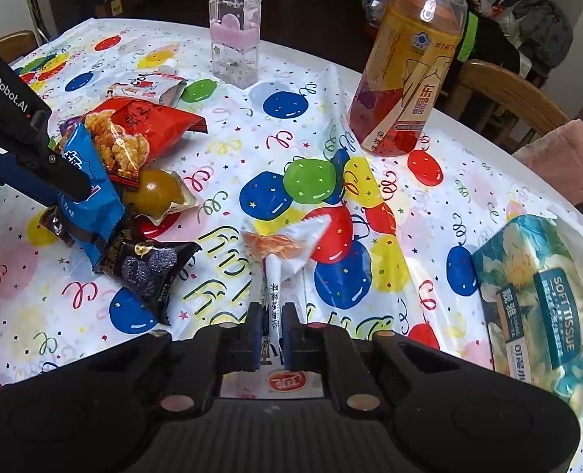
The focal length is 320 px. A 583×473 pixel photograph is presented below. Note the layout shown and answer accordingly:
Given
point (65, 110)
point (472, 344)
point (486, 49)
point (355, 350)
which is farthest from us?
point (486, 49)

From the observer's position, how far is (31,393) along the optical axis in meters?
0.04

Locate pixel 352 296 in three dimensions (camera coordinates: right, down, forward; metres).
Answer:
(0.041, 0.040, 0.209)

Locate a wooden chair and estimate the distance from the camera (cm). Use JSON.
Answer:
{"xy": [503, 92], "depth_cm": 46.8}

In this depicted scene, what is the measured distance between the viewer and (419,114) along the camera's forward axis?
0.24 meters

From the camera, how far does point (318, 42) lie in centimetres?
179.6

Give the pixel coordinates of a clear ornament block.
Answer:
[234,20]

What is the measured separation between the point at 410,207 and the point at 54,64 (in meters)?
0.52

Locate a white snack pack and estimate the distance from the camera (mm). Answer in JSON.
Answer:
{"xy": [274, 287], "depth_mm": 142}

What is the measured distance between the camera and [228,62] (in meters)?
0.30

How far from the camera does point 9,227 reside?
0.20 meters

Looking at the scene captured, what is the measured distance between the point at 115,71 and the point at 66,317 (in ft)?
1.03

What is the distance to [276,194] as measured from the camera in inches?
9.73

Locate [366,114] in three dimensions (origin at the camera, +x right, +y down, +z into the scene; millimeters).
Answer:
(67, -107, 261)

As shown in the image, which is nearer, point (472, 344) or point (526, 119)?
point (472, 344)

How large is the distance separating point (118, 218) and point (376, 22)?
7.475 ft

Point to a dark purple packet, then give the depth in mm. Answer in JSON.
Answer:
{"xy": [143, 268], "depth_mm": 174}

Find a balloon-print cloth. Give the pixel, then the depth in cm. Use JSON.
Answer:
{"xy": [295, 92], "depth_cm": 32.1}

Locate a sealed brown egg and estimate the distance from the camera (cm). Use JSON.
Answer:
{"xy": [154, 193], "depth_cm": 20.3}

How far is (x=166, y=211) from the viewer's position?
21.1 centimetres

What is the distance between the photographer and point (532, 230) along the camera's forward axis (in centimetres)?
17.9

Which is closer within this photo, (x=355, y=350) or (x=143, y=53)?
(x=355, y=350)
